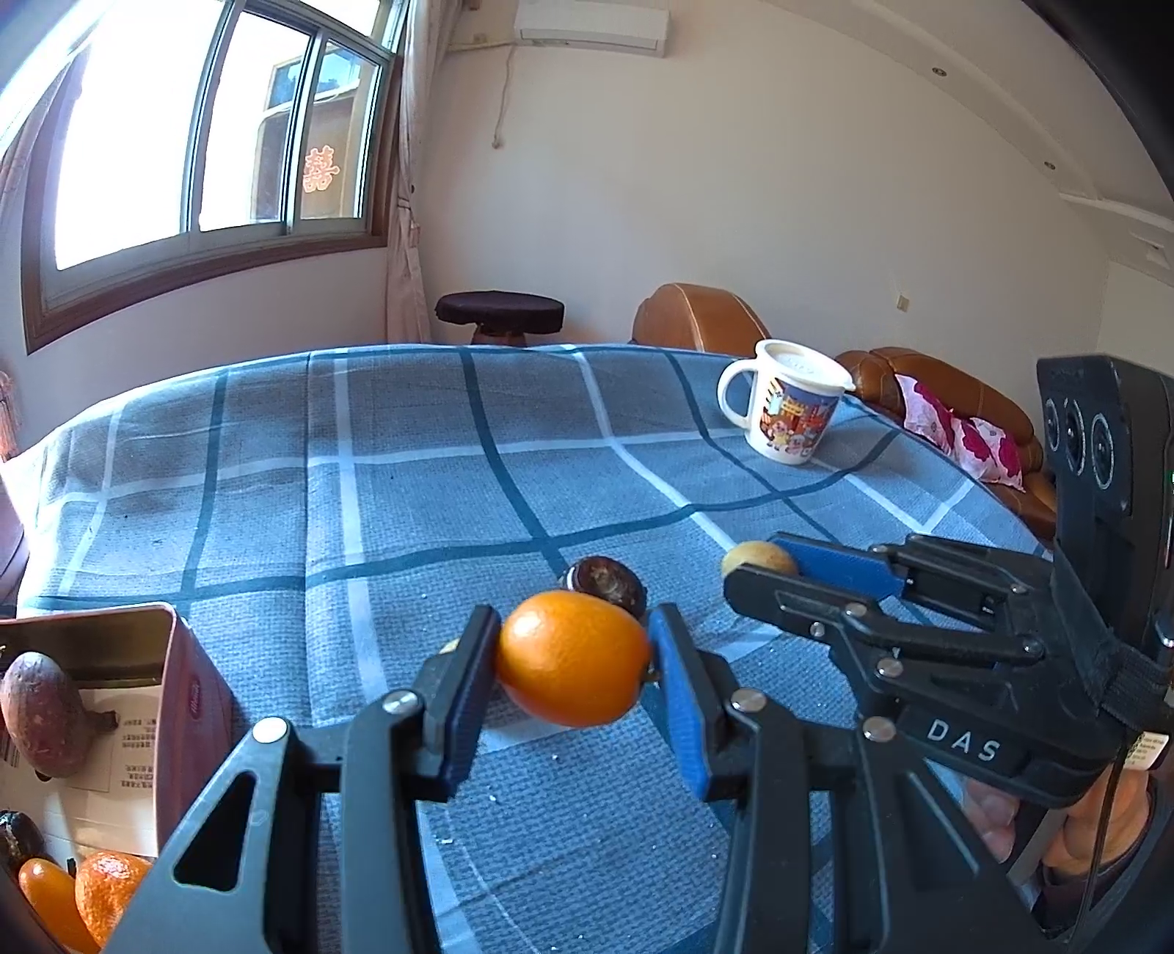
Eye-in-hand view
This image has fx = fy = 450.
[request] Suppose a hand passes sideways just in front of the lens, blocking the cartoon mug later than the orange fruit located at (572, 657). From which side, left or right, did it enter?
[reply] left
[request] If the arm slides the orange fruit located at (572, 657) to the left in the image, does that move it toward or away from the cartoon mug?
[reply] away from
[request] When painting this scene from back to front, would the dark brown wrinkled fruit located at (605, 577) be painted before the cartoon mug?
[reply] no
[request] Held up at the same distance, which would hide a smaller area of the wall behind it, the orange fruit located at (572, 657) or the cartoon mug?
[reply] the orange fruit
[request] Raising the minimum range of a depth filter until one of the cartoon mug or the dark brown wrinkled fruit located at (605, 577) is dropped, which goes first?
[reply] the dark brown wrinkled fruit
